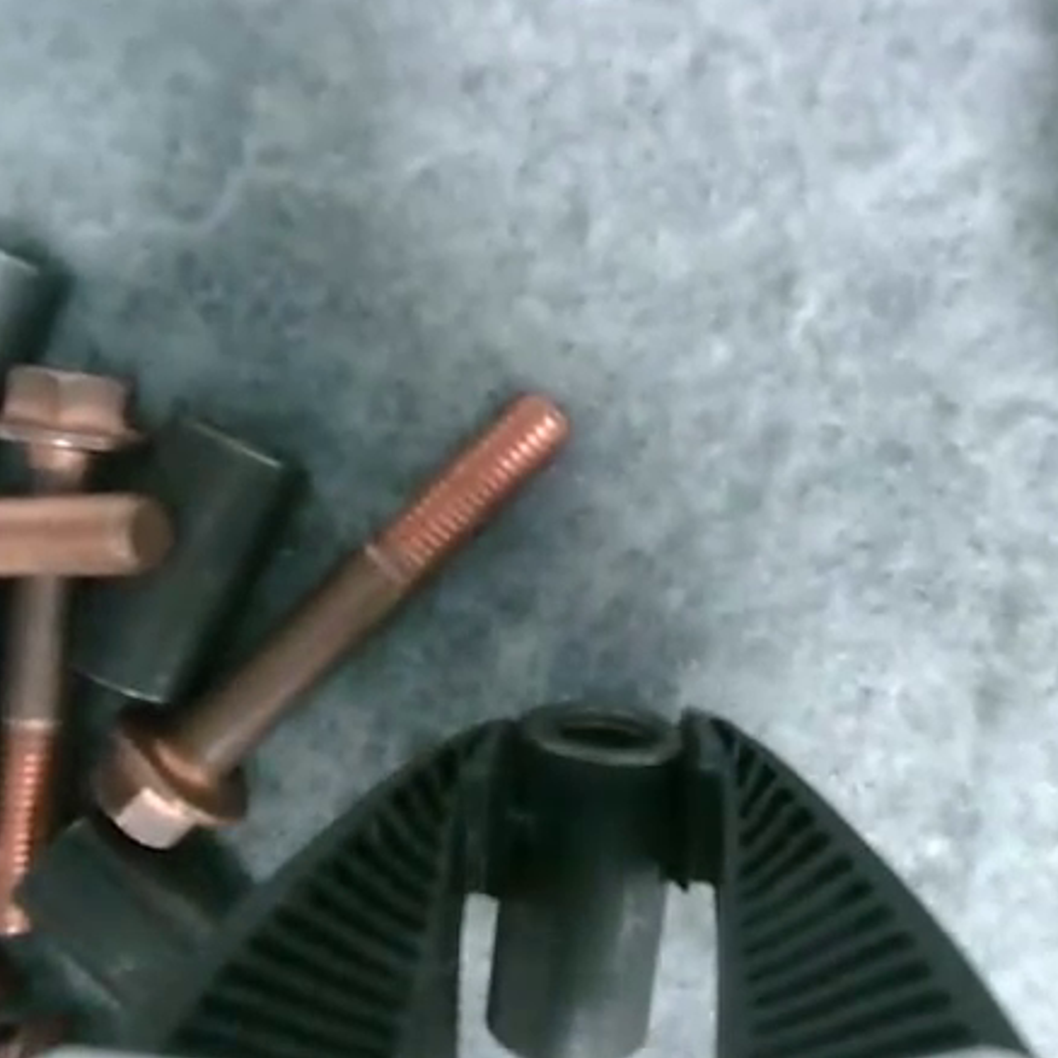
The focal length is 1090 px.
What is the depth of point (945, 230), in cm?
13.7
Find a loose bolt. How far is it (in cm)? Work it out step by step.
Position in the image: (336, 605)
Edge pixels: (116, 823), (498, 509)
Size in the image = √((498 − 116)² + (823 − 509)²) = 494 px
Real size ≈ 5.9 cm
Depth = focal length × real size / size in the image = 1090 × 5.9 / 494 = 13.0 cm
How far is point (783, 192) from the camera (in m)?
0.139
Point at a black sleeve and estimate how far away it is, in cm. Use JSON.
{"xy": [578, 894], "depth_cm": 11.2}
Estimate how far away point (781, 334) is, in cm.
13.8
